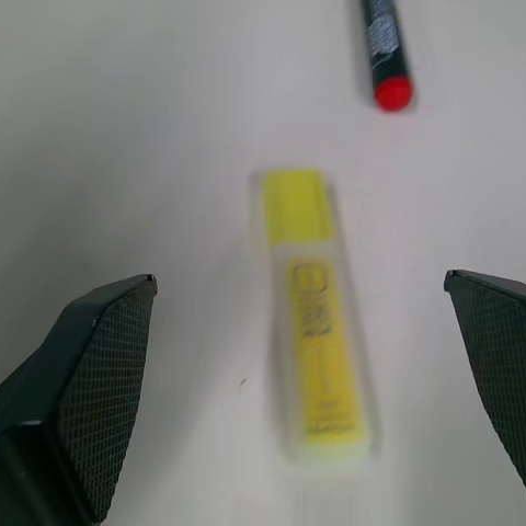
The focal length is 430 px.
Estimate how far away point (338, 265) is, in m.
0.179
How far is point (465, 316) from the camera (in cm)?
9.4
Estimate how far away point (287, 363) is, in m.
0.159
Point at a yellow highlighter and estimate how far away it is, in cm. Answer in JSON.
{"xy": [327, 408], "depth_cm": 14.9}
